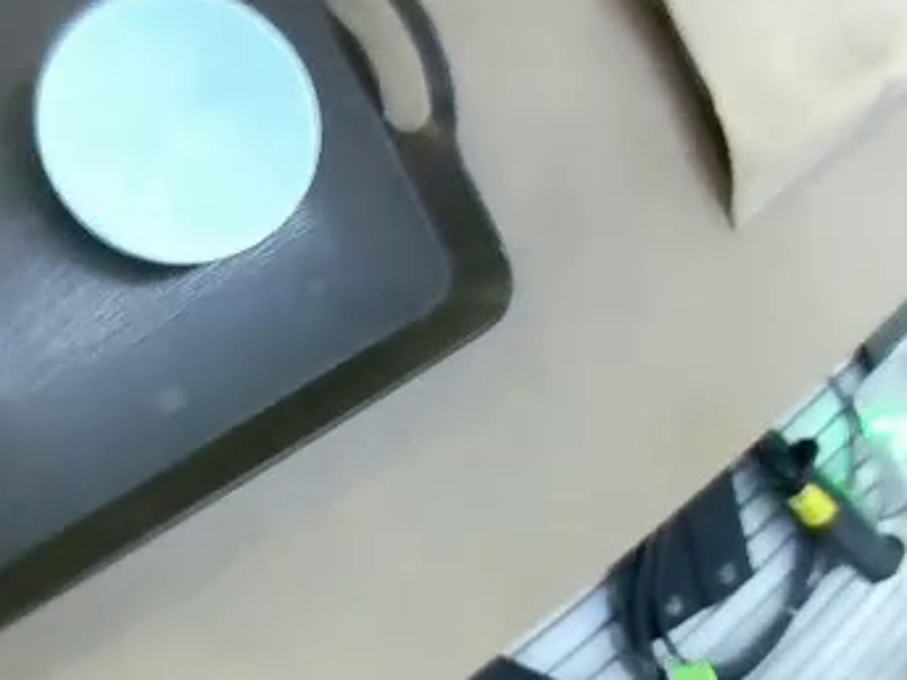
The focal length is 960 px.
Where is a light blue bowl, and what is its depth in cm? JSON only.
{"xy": [175, 106], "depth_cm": 36.6}
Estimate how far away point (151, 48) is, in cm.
36.2
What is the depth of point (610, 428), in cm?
51.4
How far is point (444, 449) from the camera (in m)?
0.474
